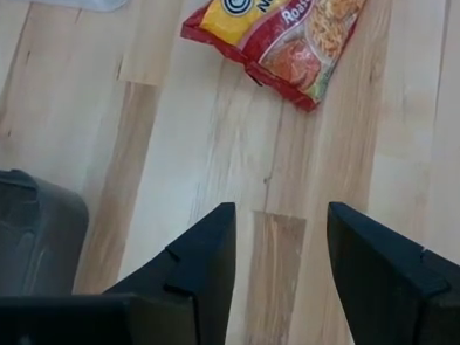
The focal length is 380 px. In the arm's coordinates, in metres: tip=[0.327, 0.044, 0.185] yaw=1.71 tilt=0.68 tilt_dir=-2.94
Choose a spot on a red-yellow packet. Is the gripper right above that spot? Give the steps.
Red-yellow packet: pixel (286, 12)
Where the gripper would land: (273, 260)
Error right in the picture ≈ 0.012 m
Error up in the picture ≈ 0.168 m
Picture right, in the arm's axes = (cos(yaw), sin(yaw)) = (cos(1.71), sin(1.71)) = (-0.139, 0.990)
Picture up, in the arm's axes = (-sin(yaw), cos(yaw)) = (-0.990, -0.139)
Move = error right × picture right + error up × picture up = 0.012 × (-0.139, 0.990) + 0.168 × (-0.990, -0.139) = (-0.168, -0.011) m
Goal = tip + move = (0.327, 0.044) + (-0.168, -0.011) = (0.159, 0.033) m
Length of the move = √((-0.168)² + (-0.011)²) = 0.168 m
Lined up (within 0.02 m)? 0.168 ≥ 0.02, so no
